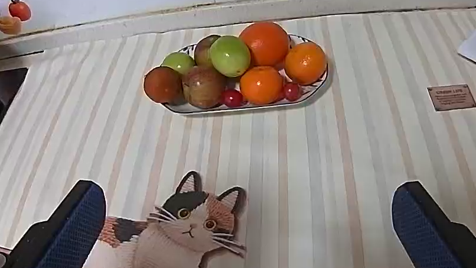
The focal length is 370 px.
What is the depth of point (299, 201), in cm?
42.8
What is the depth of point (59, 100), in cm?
62.7
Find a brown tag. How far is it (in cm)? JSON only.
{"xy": [448, 97], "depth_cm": 50.1}
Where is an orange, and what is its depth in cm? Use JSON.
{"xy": [307, 63], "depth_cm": 52.1}
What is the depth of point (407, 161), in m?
0.440
